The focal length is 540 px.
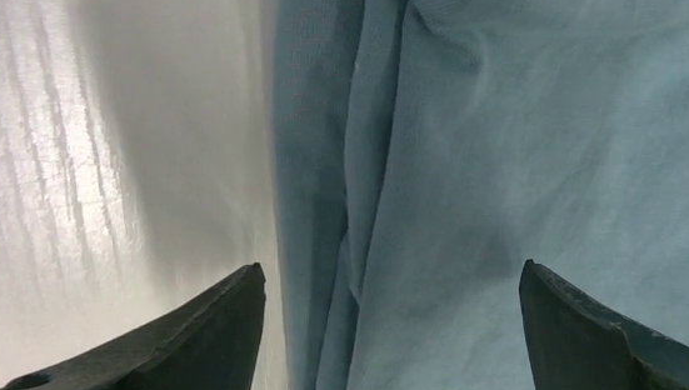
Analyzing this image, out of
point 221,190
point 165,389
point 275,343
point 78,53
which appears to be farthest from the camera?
point 275,343

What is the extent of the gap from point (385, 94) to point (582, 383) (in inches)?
3.07

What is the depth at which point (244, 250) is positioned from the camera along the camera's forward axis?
15.3 cm

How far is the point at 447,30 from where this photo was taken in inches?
5.02

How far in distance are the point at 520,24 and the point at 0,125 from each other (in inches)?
4.75

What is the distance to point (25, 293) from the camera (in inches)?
5.66

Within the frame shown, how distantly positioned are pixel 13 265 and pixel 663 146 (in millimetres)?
183

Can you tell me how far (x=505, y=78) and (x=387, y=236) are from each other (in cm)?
5.2

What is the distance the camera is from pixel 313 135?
0.138 metres

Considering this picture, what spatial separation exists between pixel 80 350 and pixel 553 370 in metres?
0.124

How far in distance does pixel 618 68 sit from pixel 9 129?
15.2cm

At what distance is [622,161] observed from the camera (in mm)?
155

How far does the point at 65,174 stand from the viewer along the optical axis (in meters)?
0.133

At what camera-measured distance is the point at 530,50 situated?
13.7cm

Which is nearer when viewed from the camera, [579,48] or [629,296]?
[579,48]

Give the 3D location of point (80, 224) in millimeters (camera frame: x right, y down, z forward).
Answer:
(-64, 7, 139)

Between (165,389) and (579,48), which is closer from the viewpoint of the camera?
(165,389)

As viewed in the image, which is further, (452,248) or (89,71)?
(452,248)

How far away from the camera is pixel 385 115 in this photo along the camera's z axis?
0.135m

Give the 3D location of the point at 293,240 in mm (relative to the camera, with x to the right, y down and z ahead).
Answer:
(-13, 12, 148)

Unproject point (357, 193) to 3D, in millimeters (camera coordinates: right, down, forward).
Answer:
(4, 0, 141)

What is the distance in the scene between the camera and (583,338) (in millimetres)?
94

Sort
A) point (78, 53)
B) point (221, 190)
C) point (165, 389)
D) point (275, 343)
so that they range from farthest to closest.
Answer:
point (275, 343), point (221, 190), point (78, 53), point (165, 389)
